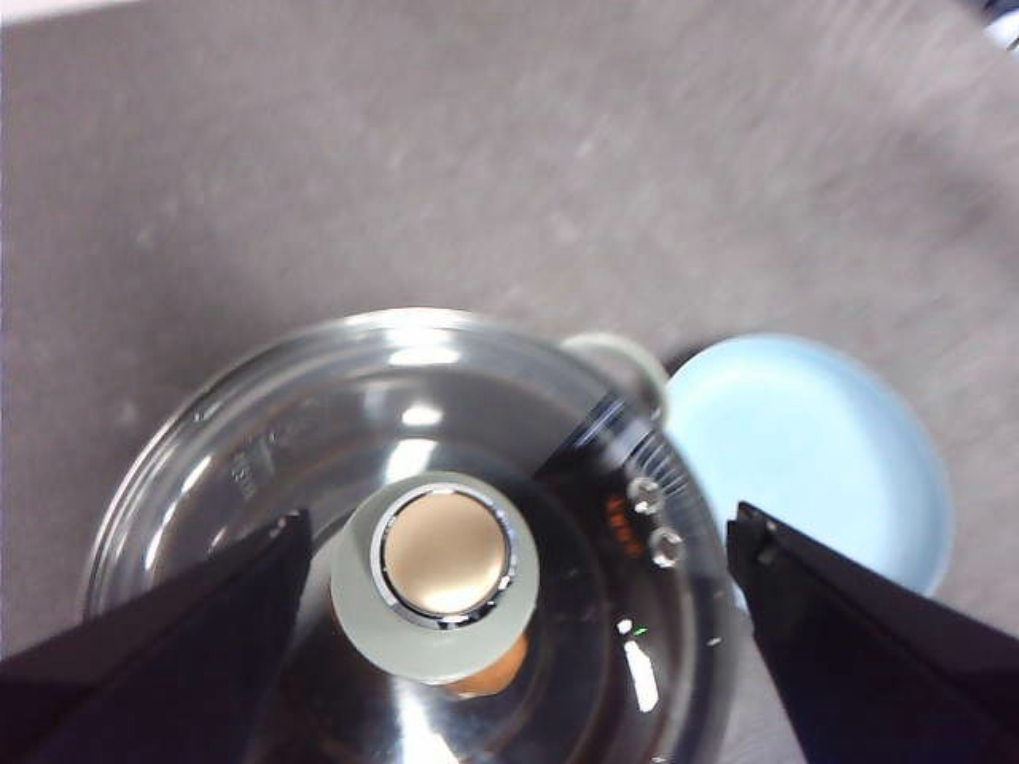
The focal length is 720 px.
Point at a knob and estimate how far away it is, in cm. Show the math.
Position in the image: (448, 557)
Edges: (406, 603), (483, 506)
Size in pixels = √((483 − 406)² + (603 − 506)²) = 124 px
Physical size ≈ 3.9 cm
Distance from the camera = focal length × physical size / size in pixels = 720 × 3.9 / 124 = 22.6 cm
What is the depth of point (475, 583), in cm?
22.6
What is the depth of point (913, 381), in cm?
53.1
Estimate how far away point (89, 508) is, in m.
0.395
